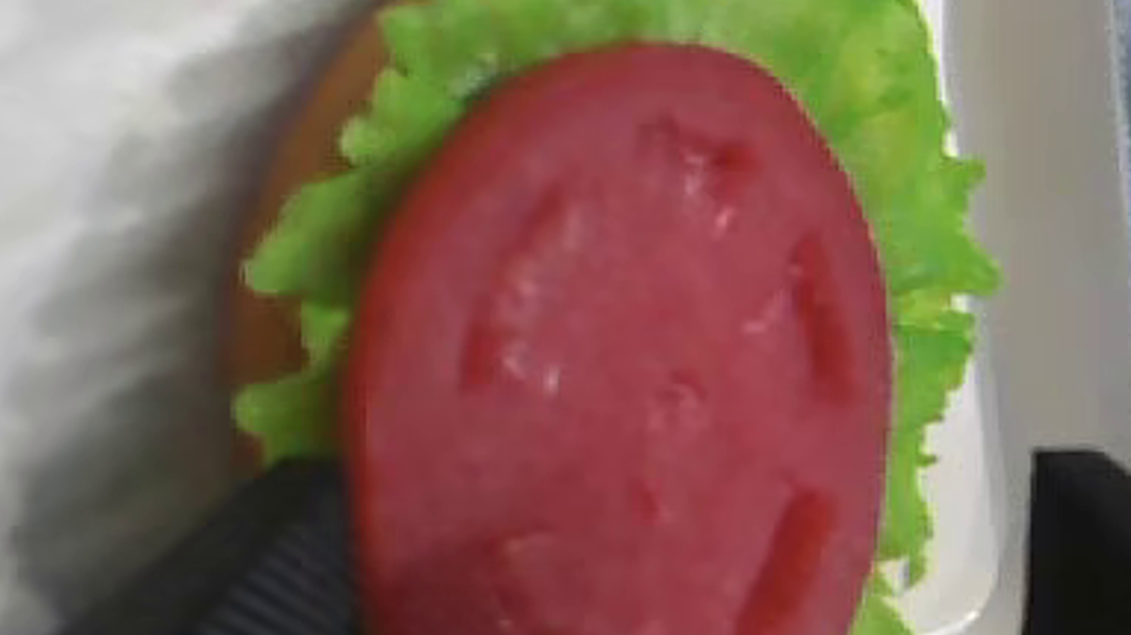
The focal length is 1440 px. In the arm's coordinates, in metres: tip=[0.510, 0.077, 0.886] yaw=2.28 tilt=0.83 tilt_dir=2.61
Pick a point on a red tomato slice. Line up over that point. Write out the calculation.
Red tomato slice: at (615, 420)
Where the gripper would land: (489, 487)
Offset right in the picture ≈ 0.017 m
Offset up in the picture ≈ 0.003 m
Picture right, in the arm's axes = (cos(yaw), sin(yaw)) = (cos(2.28), sin(2.28)) = (-0.651, 0.759)
Picture up, in the arm's axes = (-sin(yaw), cos(yaw)) = (-0.759, -0.651)
Move = offset right × picture right + offset up × picture up = 0.017 × (-0.651, 0.759) + 0.003 × (-0.759, -0.651) = (-0.013, 0.011) m
Goal = tip + move = (0.510, 0.077) + (-0.013, 0.011) = (0.497, 0.088) m
Length of the move = √((-0.013)² + 0.011²) = 0.017 m
Lined up to begin with (within 0.02 m)? 0.017 < 0.02, so yes
